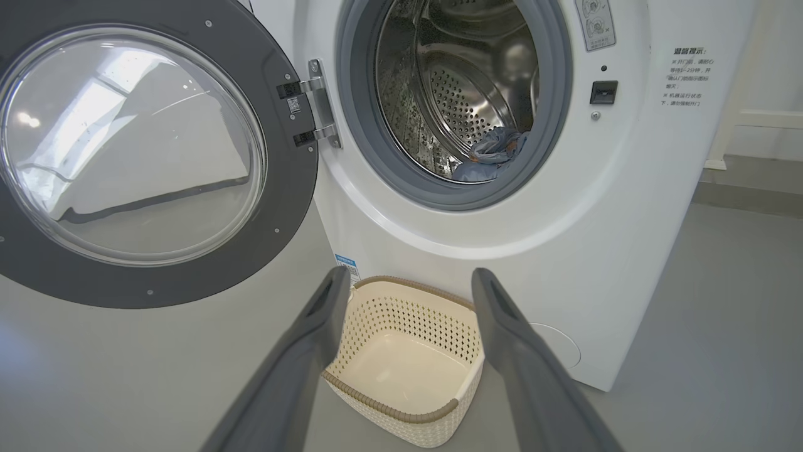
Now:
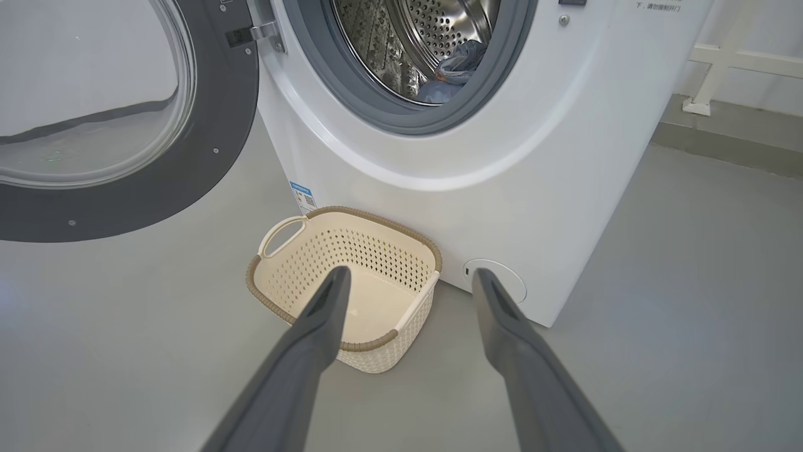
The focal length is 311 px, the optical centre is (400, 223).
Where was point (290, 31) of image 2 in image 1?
[347, 130]
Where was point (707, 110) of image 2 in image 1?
[723, 165]
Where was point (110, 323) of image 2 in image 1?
[158, 402]
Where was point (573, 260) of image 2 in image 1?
[627, 322]
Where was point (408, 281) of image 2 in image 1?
[459, 350]
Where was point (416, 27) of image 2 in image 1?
[443, 117]
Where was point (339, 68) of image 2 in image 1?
[387, 157]
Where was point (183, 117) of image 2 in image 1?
[254, 205]
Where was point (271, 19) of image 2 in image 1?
[331, 122]
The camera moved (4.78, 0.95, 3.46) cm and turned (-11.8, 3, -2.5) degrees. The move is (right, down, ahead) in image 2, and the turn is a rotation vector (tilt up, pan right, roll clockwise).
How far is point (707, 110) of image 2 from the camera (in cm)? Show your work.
In image 1: (723, 165)
Lens distortion: too large to triangulate
Estimated depth ≈ 85.2 cm
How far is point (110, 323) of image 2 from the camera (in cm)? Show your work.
In image 1: (158, 402)
Lens distortion: too large to triangulate
Estimated depth ≈ 58.0 cm
